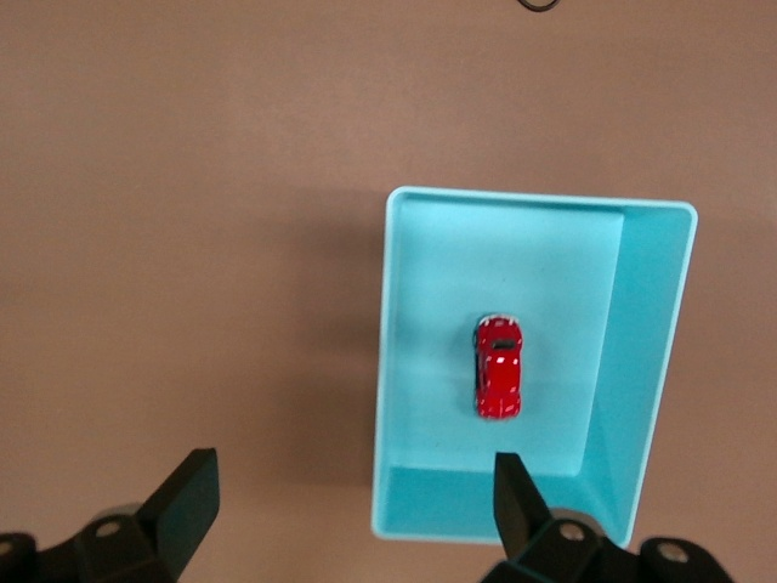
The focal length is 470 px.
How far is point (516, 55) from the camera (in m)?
0.429
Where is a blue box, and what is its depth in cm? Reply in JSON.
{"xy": [589, 272], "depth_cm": 47.2}
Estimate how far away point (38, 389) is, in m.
0.515
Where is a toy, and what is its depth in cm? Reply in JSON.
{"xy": [498, 339], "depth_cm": 45.5}
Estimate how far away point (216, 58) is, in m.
0.434
